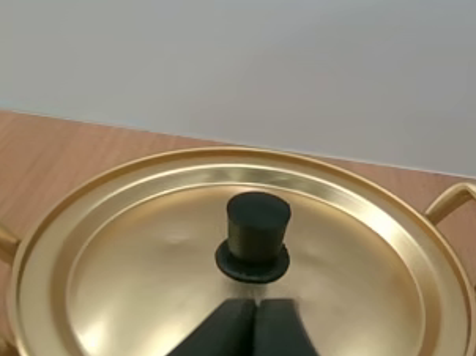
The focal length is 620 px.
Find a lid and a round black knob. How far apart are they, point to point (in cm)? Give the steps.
Lid: pixel (120, 271), depth ~ 21.4 cm
Round black knob: pixel (254, 252), depth ~ 21.5 cm
Difference in the image plane ~ 4.7 cm
Depth difference = 21.5 - 21.4 = 0.1 cm
Total distance = sqrt(difference in the image plane**2 + depth difference**2) = sqrt(4.7**2 + 0.1**2) = 4.7 cm
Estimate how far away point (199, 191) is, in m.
0.261
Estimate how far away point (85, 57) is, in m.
0.401
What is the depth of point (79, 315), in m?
0.195
